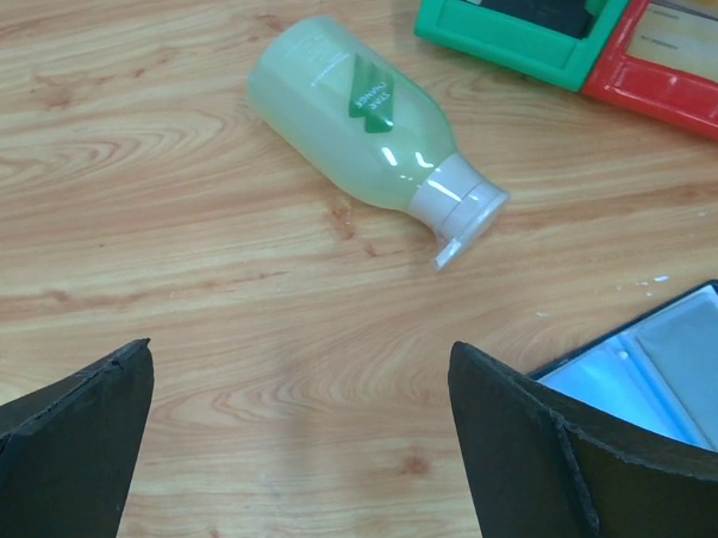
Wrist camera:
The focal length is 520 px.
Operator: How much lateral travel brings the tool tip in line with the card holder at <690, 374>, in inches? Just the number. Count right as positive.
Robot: 9.0
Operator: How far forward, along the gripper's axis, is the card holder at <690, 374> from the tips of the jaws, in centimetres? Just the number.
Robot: 7.1
